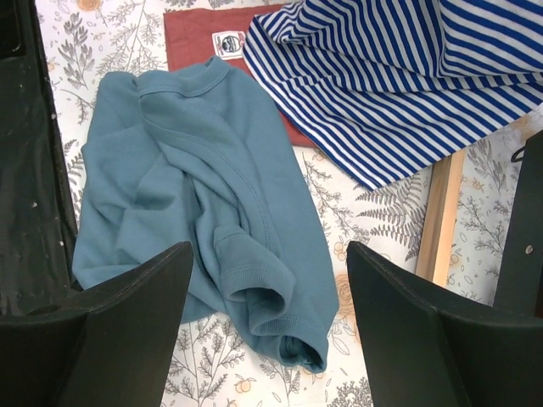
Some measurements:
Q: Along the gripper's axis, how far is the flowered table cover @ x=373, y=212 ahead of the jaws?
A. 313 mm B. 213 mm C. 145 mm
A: C
